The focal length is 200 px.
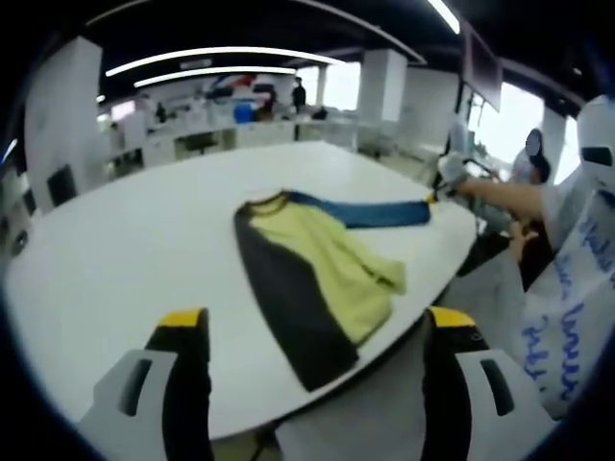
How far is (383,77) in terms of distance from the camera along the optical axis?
3404mm

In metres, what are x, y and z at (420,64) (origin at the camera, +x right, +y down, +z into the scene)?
(2.658, -4.035, 3.401)

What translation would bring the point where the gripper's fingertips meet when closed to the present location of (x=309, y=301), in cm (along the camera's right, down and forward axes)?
(-0.5, 7.4, 19.6)

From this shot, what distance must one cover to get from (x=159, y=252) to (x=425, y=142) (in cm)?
543.9

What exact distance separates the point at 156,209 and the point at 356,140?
8.671 feet

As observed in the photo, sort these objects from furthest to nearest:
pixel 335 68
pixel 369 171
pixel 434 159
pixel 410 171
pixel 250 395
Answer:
pixel 335 68, pixel 410 171, pixel 434 159, pixel 369 171, pixel 250 395

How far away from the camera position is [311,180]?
766 mm

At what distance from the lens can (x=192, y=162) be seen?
87.8 centimetres

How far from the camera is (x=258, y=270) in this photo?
36.3cm

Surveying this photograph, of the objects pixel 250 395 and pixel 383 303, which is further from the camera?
pixel 383 303

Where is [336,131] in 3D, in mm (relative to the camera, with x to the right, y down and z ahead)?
(301, -1275, 2546)

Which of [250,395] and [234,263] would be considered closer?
[250,395]

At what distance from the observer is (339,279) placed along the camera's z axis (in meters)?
0.362

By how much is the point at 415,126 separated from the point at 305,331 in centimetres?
550.5

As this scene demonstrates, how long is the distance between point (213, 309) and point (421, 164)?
503.7 cm

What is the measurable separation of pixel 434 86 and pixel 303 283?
5490 millimetres

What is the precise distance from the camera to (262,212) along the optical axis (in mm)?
534

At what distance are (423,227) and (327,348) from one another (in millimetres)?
464

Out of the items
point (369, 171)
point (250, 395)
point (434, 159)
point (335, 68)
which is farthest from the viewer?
point (335, 68)

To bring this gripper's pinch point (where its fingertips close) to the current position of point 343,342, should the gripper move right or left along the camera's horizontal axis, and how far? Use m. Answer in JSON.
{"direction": "right", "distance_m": 0.043}

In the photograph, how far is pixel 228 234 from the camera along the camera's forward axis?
452mm

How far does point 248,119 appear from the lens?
7.385 feet

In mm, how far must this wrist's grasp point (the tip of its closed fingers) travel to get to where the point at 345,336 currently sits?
181

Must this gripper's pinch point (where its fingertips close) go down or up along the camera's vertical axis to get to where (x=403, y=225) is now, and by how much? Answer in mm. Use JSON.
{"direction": "up", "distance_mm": 51}

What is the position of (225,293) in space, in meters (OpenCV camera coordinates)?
(-0.155, 0.118, 0.319)

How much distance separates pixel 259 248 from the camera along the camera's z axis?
0.408 metres

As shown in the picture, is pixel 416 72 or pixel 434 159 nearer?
pixel 434 159
